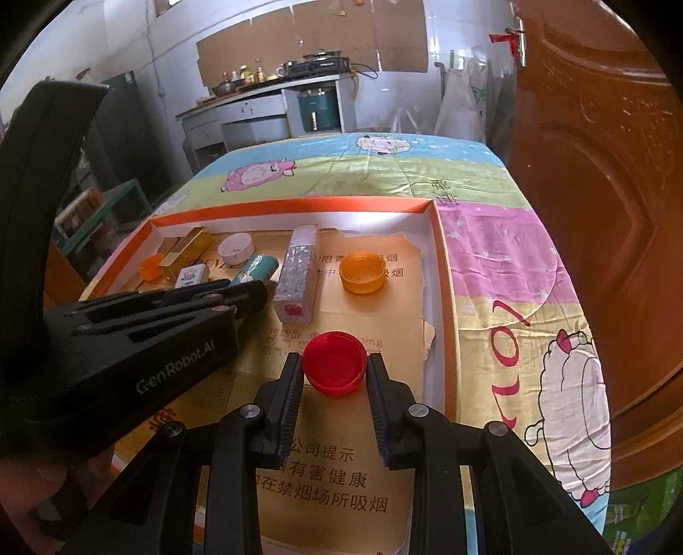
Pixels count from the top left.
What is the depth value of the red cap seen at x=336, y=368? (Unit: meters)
0.122 meters.
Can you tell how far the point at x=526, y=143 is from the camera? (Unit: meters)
0.542 meters.
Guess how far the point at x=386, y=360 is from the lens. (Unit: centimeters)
13.5 centimeters.
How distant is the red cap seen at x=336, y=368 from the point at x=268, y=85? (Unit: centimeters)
165.2 centimeters.
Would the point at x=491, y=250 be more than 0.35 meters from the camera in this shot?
No.
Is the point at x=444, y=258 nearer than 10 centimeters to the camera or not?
No.
